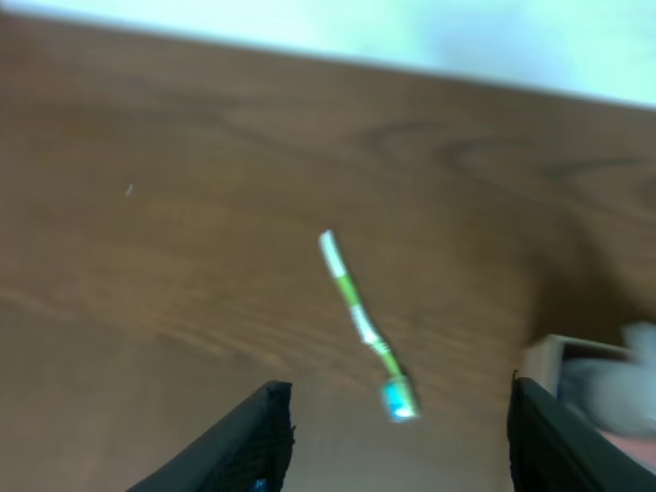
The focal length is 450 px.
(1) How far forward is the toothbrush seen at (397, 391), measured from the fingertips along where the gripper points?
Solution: 22.0 cm
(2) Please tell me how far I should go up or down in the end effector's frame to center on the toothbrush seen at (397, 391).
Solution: 21.0 cm down
